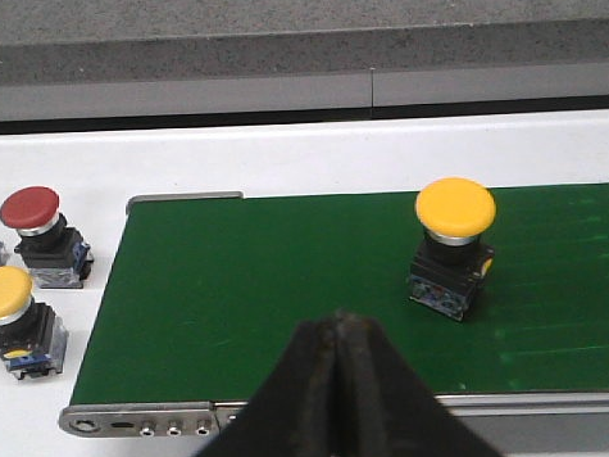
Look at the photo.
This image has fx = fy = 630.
| the red button at pixel [30, 207] left-right relation to gripper | left |
| left/right shift for the yellow button at pixel [454, 207] (inches) | 2.6 right |
| the yellow button at pixel [454, 207] offset from the jaw tips along pointing direction (inches) | 8.1 |
